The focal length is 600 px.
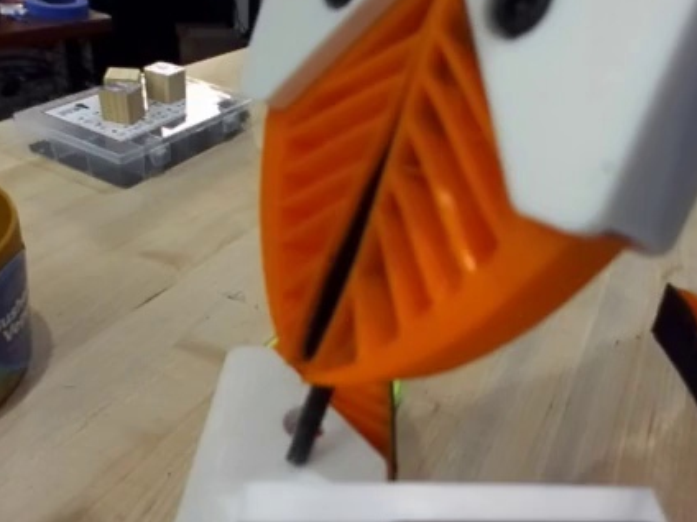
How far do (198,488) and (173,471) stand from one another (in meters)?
0.220

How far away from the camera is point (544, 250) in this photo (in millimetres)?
96

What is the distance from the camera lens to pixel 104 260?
455mm

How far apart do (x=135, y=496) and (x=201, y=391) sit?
73mm

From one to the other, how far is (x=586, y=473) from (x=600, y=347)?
119 millimetres

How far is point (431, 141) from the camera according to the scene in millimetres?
117

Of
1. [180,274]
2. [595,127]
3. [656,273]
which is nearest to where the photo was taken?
[595,127]

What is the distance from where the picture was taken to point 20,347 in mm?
332

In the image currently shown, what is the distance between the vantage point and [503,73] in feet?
0.318

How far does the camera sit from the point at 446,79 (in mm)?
117

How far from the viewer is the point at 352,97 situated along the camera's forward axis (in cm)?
13.5

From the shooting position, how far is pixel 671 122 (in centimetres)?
8.4

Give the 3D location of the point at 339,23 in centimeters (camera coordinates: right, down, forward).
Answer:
(-0.2, -5.1, 13.0)

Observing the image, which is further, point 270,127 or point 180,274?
point 180,274

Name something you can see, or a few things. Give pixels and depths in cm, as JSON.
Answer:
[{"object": "thin black screw", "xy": [309, 424], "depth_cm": 14.7}, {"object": "white mounting block", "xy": [257, 450], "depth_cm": 13.4}]

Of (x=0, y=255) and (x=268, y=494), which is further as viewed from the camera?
(x=0, y=255)

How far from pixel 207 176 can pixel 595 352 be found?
378mm

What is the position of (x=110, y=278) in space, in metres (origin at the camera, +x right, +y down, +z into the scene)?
(-0.169, 0.013, 0.439)
